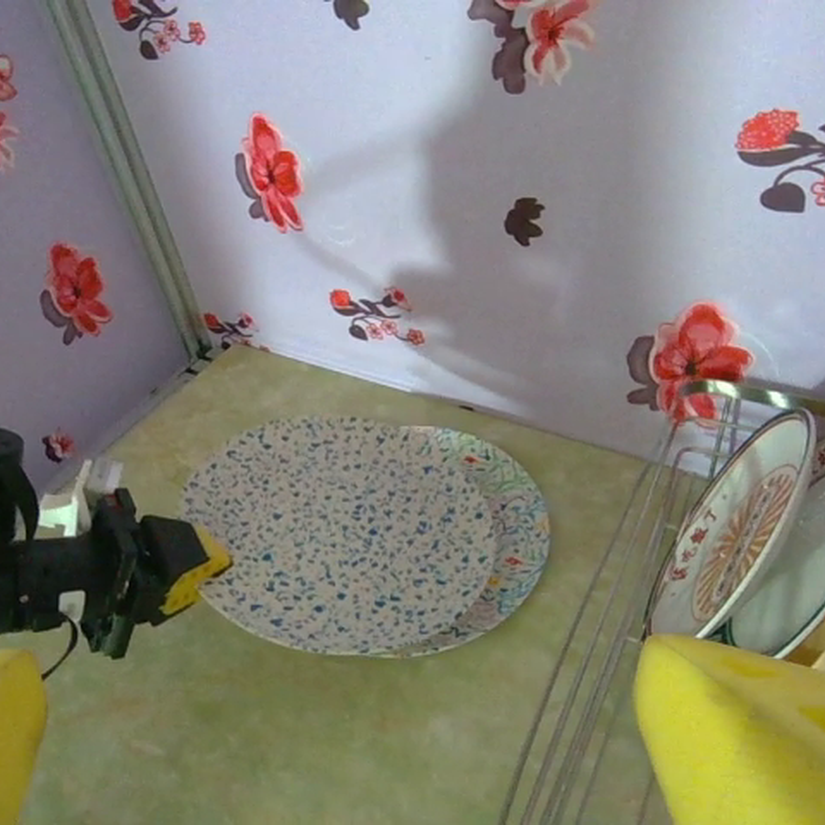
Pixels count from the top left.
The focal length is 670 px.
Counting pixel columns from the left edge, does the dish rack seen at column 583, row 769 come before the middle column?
No.
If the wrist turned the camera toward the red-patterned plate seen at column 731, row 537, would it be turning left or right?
Right.
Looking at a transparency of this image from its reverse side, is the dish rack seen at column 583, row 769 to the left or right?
Left.
